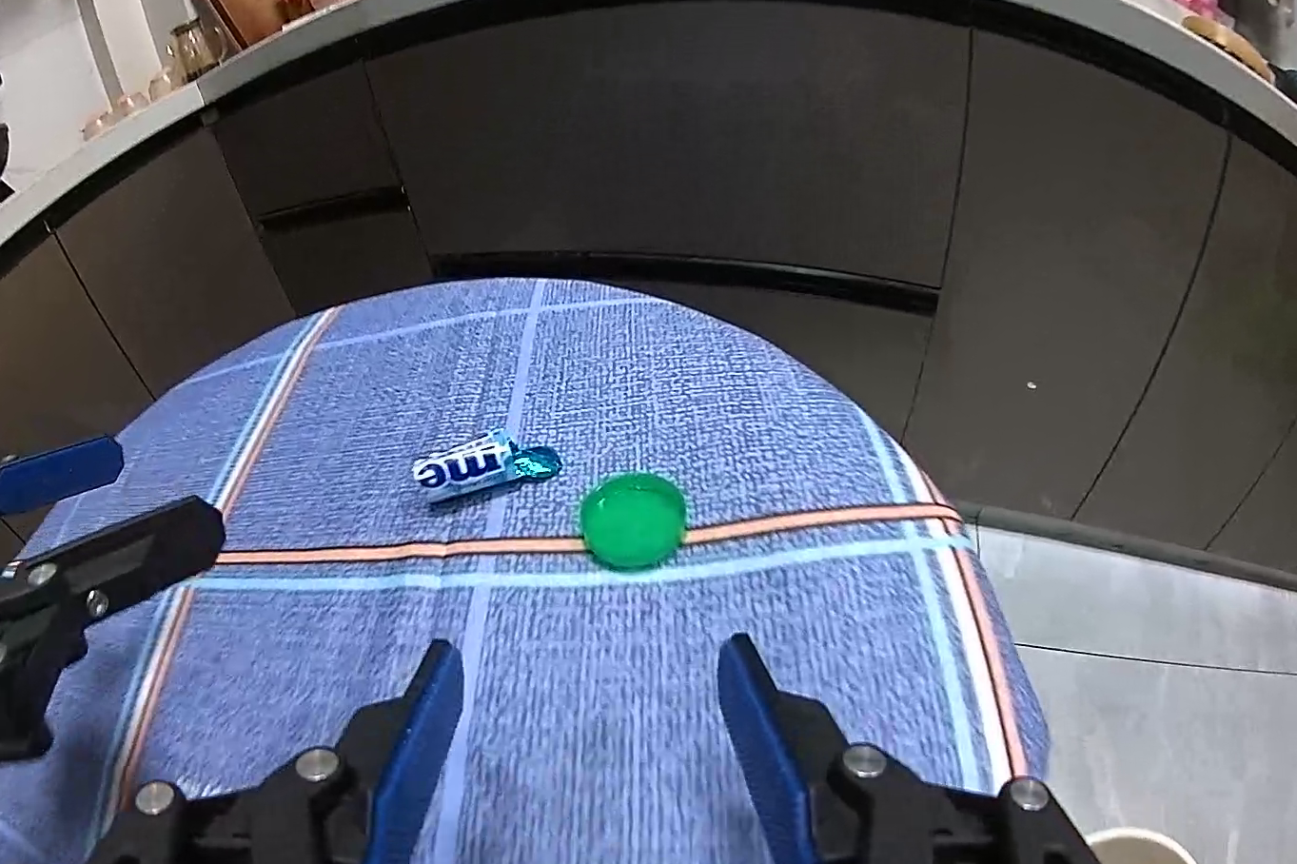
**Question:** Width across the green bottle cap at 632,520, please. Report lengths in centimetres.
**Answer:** 3.8 centimetres.

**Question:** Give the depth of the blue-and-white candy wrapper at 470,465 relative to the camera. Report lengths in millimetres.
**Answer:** 213 millimetres.

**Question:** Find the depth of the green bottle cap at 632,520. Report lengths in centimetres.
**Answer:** 20.2 centimetres.

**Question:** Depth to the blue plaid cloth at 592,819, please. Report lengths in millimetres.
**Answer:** 143 millimetres.

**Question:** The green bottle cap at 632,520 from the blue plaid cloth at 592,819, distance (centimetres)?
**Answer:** 10.1 centimetres.

